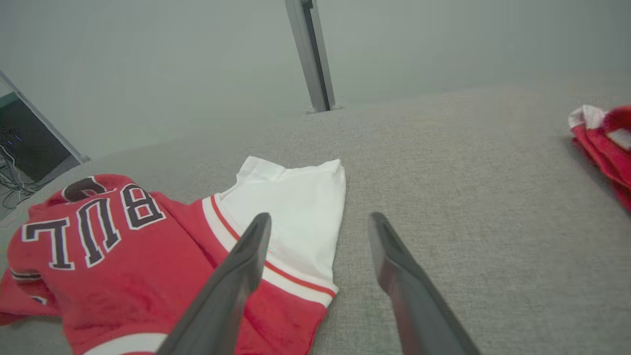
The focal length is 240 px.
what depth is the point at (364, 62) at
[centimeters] About 60.1 centimeters.
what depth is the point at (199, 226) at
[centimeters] About 18.9 centimeters.
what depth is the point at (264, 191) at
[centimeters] About 21.4 centimeters.
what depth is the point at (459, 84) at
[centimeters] About 60.1 centimeters.
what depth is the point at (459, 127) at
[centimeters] About 25.4 centimeters.
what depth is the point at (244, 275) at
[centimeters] About 7.6 centimeters.
